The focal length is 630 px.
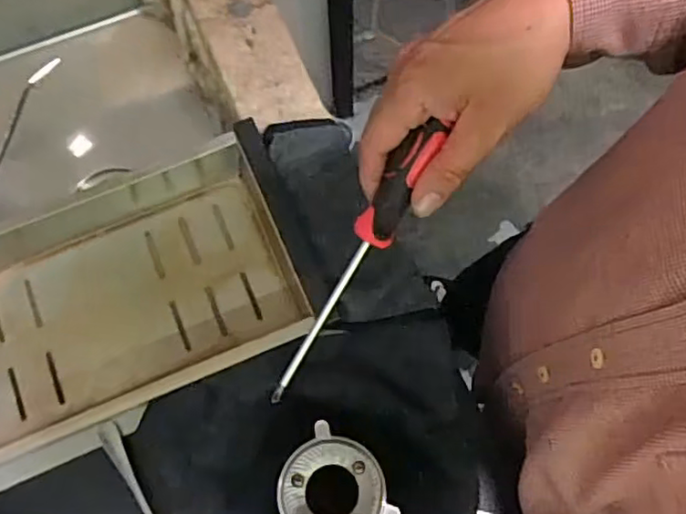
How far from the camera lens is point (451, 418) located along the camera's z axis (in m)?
0.494

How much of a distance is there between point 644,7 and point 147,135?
71.4 centimetres

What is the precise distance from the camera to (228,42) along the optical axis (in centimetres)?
59.7

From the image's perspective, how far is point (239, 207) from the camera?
603mm

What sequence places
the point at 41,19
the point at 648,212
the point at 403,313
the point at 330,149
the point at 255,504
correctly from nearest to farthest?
the point at 648,212
the point at 255,504
the point at 403,313
the point at 330,149
the point at 41,19

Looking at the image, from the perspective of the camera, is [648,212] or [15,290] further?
[15,290]

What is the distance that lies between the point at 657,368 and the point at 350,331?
26.2 cm

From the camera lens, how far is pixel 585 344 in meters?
0.363

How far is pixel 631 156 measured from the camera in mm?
335

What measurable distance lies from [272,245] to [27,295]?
0.228 m

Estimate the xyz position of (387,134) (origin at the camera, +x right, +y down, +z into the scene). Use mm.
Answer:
(25, -70, 358)

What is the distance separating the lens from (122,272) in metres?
0.584

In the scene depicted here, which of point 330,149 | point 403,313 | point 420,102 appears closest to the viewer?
point 420,102

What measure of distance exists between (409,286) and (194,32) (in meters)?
0.330

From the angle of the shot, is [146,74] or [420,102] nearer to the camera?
[420,102]

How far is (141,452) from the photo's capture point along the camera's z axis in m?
0.488

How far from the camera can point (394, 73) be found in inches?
13.56

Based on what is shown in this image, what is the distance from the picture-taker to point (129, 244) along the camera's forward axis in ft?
1.933

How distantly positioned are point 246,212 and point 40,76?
1.398ft

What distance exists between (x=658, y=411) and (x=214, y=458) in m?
0.322

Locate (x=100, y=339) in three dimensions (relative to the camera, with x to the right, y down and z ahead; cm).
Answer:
(-21.7, 7.4, 56.6)

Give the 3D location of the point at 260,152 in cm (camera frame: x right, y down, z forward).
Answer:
(-7.3, -9.3, 56.1)

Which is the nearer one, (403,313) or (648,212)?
(648,212)
